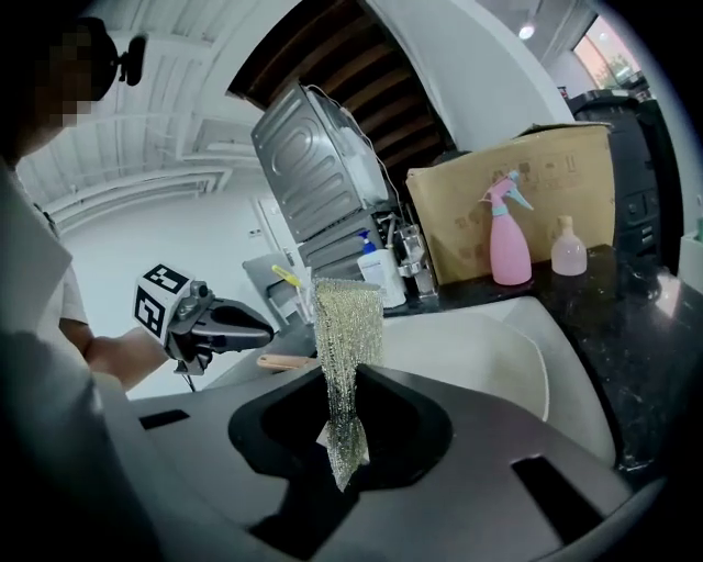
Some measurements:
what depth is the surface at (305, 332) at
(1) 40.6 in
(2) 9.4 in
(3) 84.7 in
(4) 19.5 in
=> 4
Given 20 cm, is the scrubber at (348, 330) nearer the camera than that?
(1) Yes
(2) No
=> 1
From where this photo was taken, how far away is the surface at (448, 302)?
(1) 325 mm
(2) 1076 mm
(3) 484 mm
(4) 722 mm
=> 1
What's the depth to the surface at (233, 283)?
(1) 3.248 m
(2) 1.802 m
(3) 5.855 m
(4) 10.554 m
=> 2
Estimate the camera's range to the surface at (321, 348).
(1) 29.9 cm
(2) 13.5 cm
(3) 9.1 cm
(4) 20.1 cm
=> 3
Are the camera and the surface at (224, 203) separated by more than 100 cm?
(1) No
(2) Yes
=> 2
